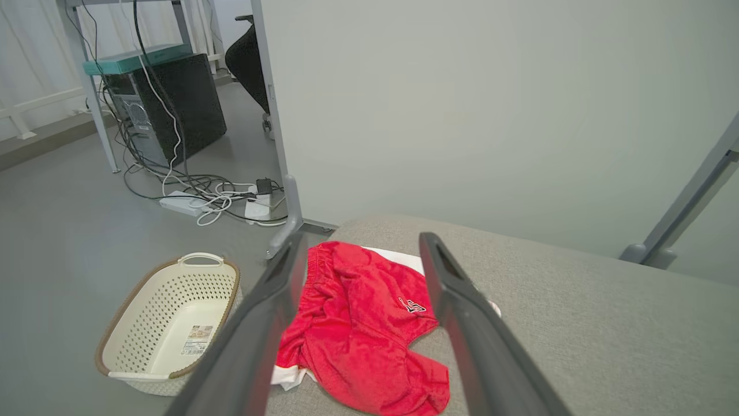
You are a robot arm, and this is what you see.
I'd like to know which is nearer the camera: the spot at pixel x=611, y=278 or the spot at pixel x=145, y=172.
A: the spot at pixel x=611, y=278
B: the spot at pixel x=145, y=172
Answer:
A
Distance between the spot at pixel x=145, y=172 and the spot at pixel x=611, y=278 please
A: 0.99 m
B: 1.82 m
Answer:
B
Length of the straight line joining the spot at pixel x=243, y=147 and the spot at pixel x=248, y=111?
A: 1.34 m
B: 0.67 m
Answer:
B
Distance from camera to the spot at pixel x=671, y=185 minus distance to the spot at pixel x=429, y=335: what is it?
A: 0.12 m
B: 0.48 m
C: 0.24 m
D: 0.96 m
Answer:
C
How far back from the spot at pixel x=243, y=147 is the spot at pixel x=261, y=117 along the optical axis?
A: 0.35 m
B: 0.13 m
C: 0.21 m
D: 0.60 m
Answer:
A
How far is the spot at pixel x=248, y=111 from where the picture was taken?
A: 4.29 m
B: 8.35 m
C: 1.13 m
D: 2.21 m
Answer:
D
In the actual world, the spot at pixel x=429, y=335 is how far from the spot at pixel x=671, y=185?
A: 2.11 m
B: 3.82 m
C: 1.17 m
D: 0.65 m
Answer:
D
